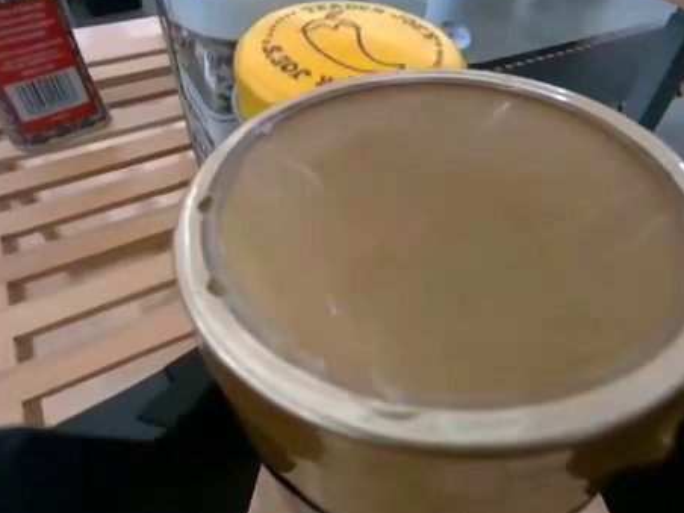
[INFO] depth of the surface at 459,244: 3.1 in
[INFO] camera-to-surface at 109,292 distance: 7.5 in
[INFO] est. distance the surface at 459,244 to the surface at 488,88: 1.3 in
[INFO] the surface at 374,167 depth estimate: 3.4 in
